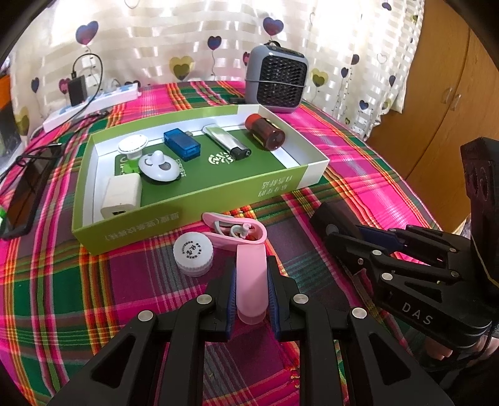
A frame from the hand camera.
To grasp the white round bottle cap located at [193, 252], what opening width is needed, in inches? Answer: 1.0
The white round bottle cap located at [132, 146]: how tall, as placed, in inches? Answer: 1.3
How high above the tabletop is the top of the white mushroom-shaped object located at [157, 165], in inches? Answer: 1.1
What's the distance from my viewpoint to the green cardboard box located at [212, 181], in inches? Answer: 7.2
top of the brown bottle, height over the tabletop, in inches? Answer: 1.3
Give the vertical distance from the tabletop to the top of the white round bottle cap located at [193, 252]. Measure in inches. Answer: 0.7
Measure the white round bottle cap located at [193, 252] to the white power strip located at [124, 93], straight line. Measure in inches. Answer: 15.7
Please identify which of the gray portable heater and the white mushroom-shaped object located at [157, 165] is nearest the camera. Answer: white mushroom-shaped object
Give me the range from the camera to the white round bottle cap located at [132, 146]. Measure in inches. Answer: 6.0
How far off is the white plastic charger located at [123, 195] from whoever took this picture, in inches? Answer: 5.1
